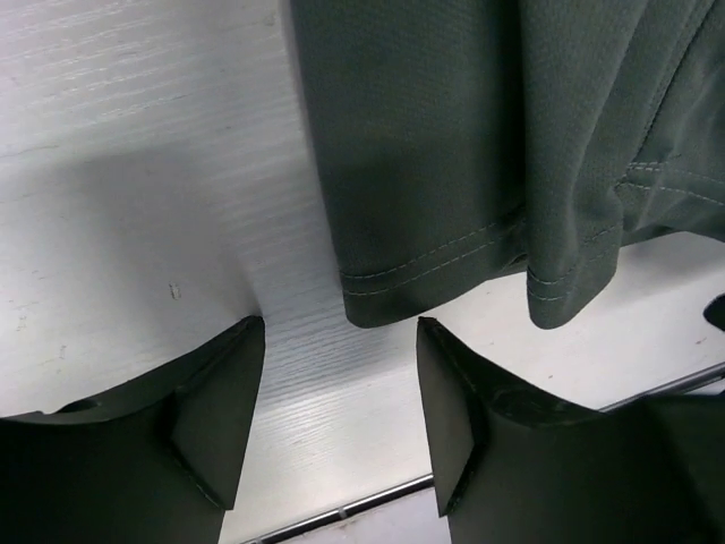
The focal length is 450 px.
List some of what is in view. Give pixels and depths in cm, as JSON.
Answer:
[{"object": "hem", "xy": [436, 266], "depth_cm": 14.7}]

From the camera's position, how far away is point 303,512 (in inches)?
10.24

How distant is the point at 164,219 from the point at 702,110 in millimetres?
165

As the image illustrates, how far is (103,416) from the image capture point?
0.07 meters

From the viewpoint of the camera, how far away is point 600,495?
0.04 metres

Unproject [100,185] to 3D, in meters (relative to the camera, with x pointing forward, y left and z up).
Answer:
(0.106, 0.061, 0.022)

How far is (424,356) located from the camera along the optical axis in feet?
0.42

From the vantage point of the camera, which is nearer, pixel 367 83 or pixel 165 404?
pixel 165 404

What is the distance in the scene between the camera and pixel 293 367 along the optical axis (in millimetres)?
172

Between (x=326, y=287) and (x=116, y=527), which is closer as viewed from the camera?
(x=116, y=527)

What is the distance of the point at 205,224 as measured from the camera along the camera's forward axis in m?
0.12

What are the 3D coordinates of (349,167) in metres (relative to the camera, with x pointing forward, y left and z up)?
(0.118, 0.001, 0.029)

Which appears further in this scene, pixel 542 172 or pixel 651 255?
pixel 651 255

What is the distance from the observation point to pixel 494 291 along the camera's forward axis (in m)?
0.18

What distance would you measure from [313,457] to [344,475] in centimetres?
3.5

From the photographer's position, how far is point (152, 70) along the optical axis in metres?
0.09

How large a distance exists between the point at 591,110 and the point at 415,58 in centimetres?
4.5

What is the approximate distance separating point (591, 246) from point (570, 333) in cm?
8.7
